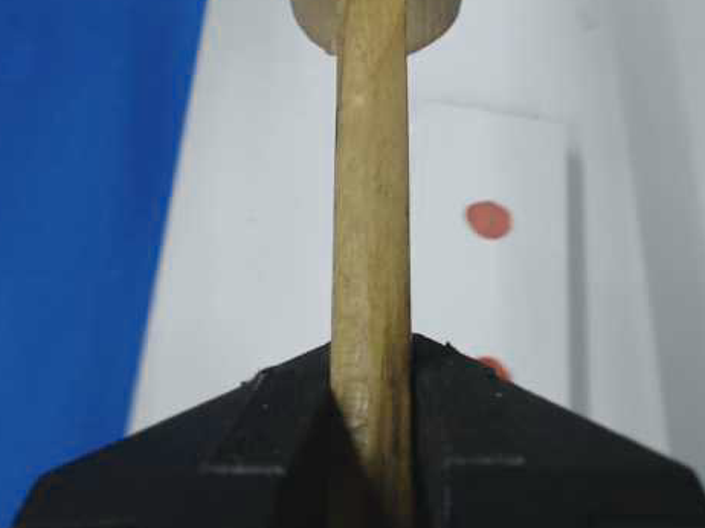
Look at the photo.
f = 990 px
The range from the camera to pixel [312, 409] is 0.10 m.
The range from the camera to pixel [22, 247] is 0.34 m.
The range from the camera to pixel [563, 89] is 0.40 m.
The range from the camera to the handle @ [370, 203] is 0.13 m.
